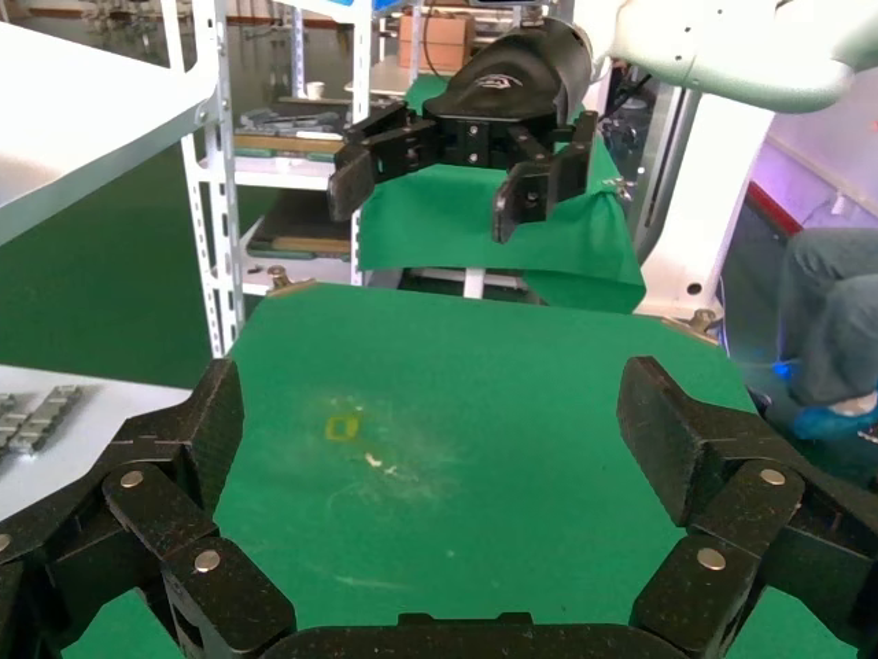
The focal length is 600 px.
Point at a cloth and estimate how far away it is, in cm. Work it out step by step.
Pixel: (427, 209)
Opposite edges: (363, 265), (626, 224)
Apparent size = sqrt((626 - 363)^2 + (265 - 224)^2) = 266 px
True size ≈ 59.9 cm
Depth = focal length * true size / apparent size = 600 * 59.9 / 266 = 135.1 cm
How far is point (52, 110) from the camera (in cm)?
49.8
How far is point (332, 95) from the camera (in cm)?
225.1
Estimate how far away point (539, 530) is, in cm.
50.0
